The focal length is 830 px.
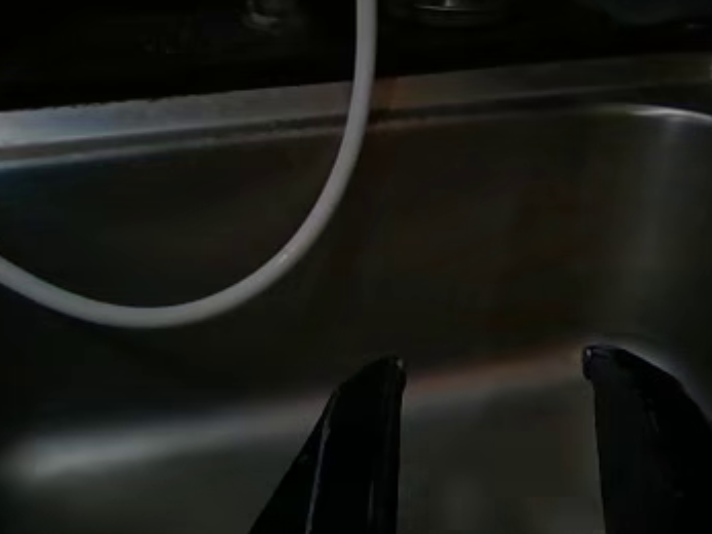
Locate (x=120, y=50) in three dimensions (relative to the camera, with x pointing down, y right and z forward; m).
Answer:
(-0.115, -0.123, 0.448)

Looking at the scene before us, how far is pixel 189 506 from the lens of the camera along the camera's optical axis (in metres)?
0.457

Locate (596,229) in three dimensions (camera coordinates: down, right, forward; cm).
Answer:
(-2.2, 13.9, 46.7)

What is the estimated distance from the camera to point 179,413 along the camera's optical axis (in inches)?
18.72

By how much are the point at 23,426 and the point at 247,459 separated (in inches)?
4.78

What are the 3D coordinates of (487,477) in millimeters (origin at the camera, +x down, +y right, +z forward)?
(117, 74, 461)

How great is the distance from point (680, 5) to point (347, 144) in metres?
0.213

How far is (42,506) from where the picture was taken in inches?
18.18

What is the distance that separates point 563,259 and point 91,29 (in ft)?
0.969

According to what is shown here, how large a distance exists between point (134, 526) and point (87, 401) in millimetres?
73

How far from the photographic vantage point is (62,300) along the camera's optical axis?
412 mm

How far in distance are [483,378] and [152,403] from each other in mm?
192

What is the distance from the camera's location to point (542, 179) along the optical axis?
454mm

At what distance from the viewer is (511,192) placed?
0.455 metres

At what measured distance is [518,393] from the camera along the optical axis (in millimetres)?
502

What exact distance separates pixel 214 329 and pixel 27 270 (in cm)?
9.8

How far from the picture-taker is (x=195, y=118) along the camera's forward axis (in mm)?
424

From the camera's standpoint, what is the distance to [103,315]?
417 mm
